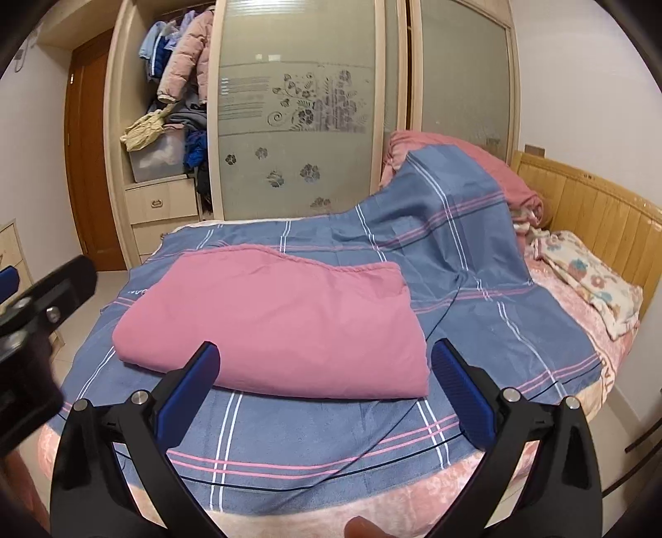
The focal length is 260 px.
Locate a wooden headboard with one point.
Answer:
[579,203]

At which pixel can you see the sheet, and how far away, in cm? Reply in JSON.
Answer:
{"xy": [468, 166], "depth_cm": 74.2}

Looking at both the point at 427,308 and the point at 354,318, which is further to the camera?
the point at 427,308

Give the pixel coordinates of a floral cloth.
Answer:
[592, 286]

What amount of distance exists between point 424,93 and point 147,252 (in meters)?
1.719

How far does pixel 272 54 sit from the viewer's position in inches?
31.60

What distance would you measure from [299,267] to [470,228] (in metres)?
0.563

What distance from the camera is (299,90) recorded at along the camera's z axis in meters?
0.924

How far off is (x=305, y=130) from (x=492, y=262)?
93.8 cm

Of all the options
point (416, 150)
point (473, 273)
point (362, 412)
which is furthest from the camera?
point (416, 150)

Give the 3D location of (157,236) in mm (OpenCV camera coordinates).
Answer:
(-915, -183, 1147)

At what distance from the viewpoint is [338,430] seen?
0.984 feet

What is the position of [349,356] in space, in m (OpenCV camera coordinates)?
(0.032, 0.123, 0.350)

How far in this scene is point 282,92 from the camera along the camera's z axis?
91.3 cm

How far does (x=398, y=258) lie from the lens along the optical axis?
2.557 feet

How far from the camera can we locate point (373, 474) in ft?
0.796

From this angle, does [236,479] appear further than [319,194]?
No

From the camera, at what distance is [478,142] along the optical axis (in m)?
1.194

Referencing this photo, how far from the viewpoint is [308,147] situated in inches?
42.07

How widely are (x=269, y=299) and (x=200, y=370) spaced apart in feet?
1.056
